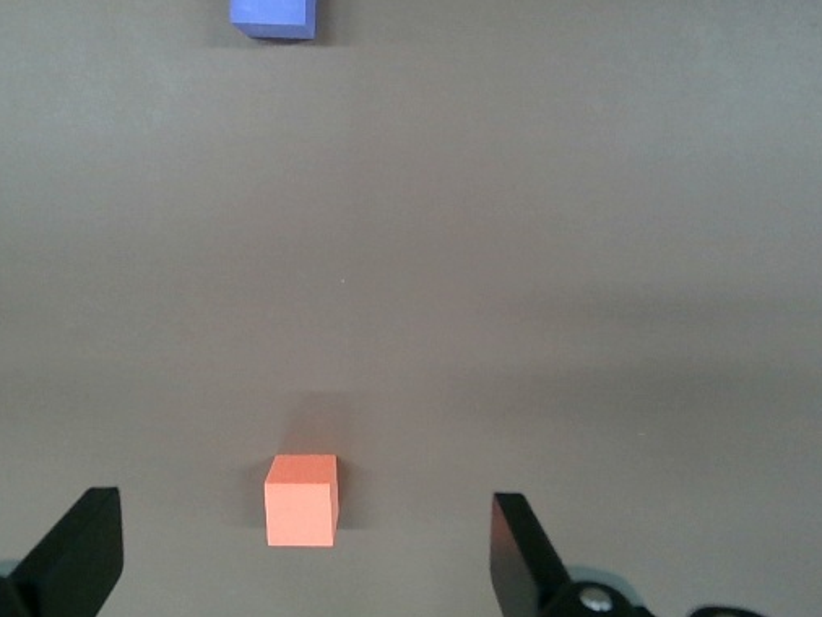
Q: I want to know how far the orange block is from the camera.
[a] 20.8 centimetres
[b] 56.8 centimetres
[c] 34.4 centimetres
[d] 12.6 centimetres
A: [b]
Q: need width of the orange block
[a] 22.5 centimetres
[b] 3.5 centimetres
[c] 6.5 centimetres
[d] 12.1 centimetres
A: [c]
